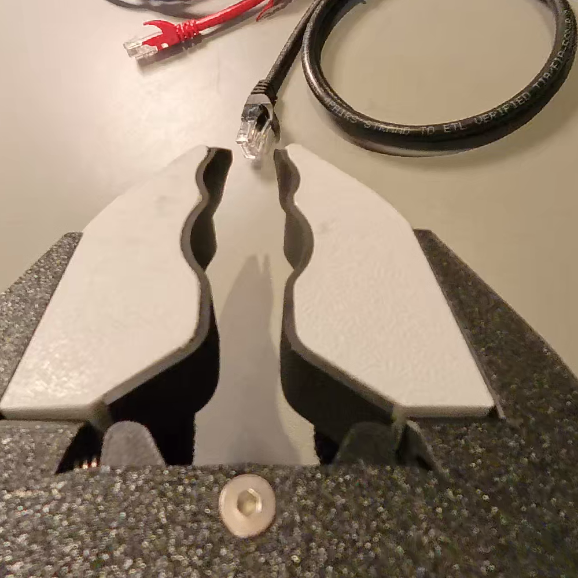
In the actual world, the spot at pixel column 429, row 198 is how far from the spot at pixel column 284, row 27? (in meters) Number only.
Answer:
0.120
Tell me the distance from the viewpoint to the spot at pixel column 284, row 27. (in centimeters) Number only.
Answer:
21.8
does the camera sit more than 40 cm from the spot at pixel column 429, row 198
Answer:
Nope
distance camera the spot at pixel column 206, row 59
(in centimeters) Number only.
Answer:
22.0
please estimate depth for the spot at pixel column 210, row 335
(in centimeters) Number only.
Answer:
7.9
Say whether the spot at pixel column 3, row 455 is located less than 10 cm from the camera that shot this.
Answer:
Yep
